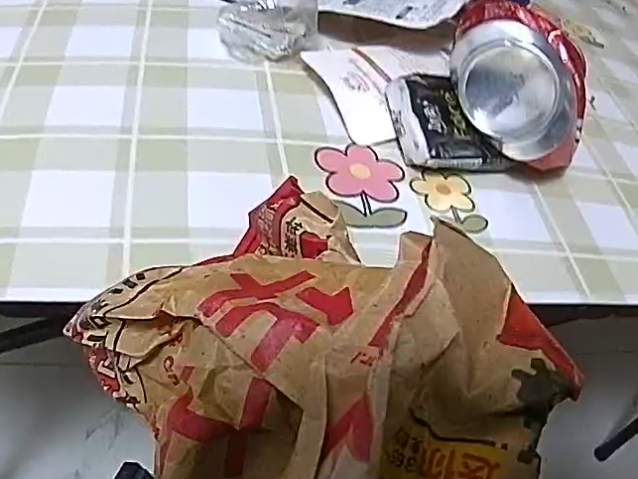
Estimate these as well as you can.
- Should the small dark packet go left or right if it is to be horizontally centred in this photo?
- left
- Does the small dark packet have a width above 0.02 metres?
- yes
